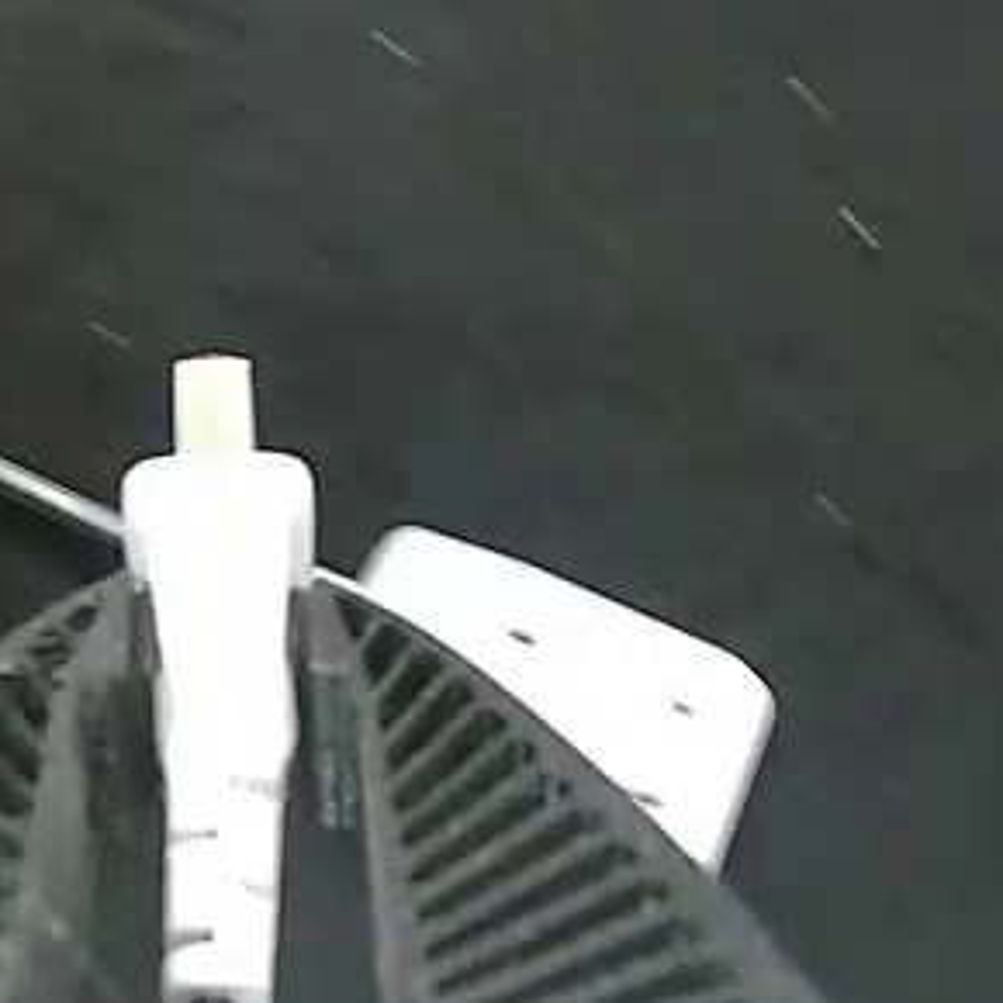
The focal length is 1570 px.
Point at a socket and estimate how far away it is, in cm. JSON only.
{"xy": [582, 669], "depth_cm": 19.1}
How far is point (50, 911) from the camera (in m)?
0.093
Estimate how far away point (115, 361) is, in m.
0.208
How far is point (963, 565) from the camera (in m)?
0.217
